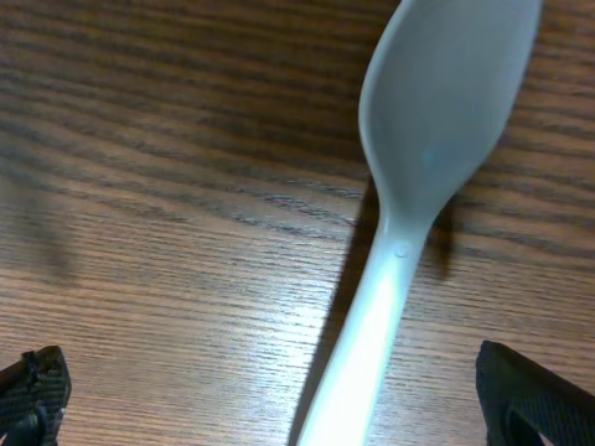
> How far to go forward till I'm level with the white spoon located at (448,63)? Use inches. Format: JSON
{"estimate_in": 0.7}
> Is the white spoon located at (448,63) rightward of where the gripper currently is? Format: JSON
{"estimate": true}
